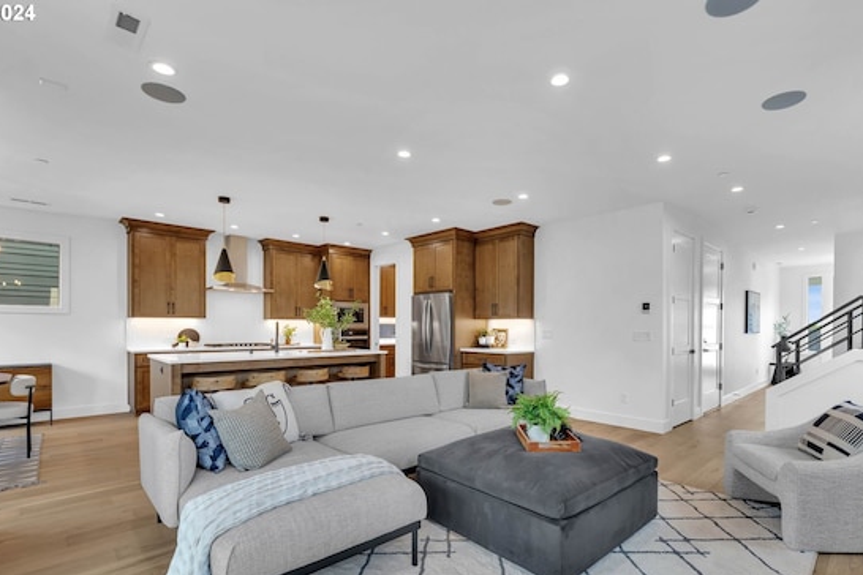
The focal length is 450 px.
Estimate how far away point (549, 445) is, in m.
2.703
